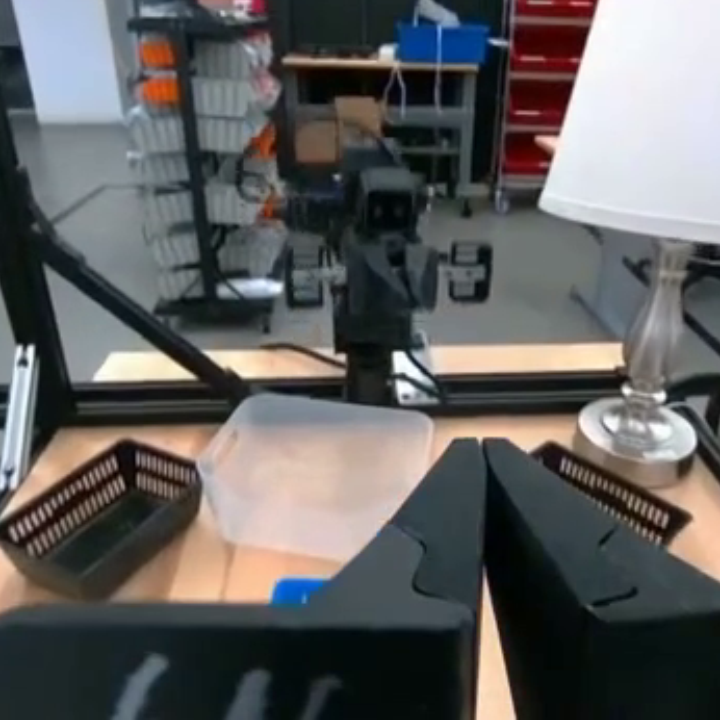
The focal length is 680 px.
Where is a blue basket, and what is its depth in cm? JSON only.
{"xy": [417, 34], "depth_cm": 379.8}
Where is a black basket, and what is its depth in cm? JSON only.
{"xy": [80, 540], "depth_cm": 60.3}
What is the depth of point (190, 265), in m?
2.810
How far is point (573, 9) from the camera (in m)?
4.103
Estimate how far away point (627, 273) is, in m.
3.371
